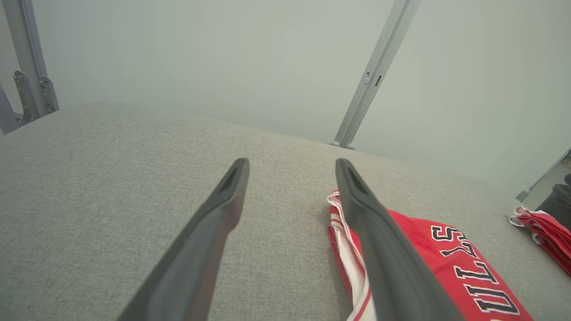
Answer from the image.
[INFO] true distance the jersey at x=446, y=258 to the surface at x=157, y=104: 0.811 metres
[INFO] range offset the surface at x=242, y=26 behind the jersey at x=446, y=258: 0.356 metres
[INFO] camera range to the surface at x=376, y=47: 0.641 metres
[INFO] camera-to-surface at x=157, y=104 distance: 0.704 metres
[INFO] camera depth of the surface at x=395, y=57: 0.660 metres
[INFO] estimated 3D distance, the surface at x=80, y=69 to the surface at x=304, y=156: 0.754 metres
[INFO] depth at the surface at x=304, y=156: 0.393 metres
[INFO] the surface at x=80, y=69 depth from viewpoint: 0.637 metres
